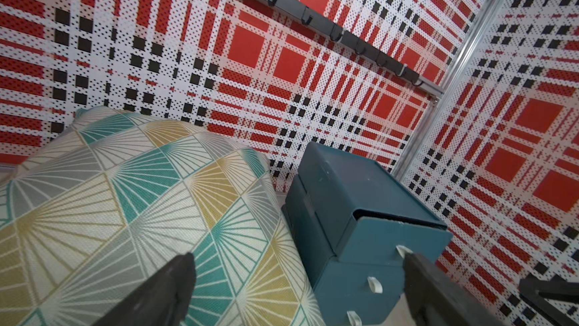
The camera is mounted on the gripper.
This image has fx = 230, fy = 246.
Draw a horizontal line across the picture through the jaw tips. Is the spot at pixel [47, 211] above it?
yes
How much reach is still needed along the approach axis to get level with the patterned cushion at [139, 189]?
approximately 14.3 centimetres
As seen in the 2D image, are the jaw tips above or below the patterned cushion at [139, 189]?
below
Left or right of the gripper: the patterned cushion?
left
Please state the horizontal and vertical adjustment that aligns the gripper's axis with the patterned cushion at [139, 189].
left: 18.1 centimetres; down: 7.8 centimetres
